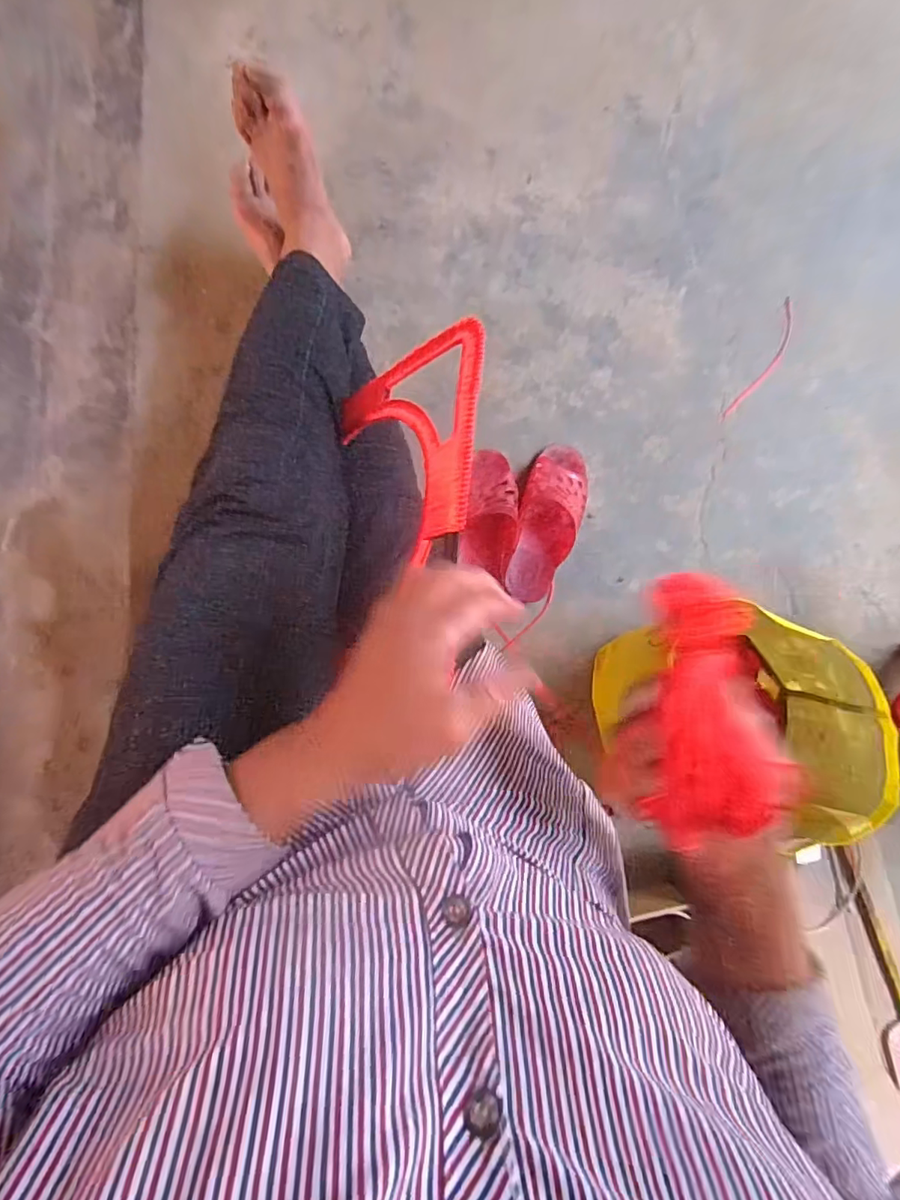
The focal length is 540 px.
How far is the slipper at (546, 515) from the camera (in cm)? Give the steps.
Opposite edges: (559, 445), (537, 603)
True span parallel to the image plane ≈ 22.6 cm
Span in the image = sqrt((559 - 537)^2 + (603 - 445)^2) = 160 px
Depth = focal length * true span / span in the image = 540 * 22.6 / 160 = 76.3 cm
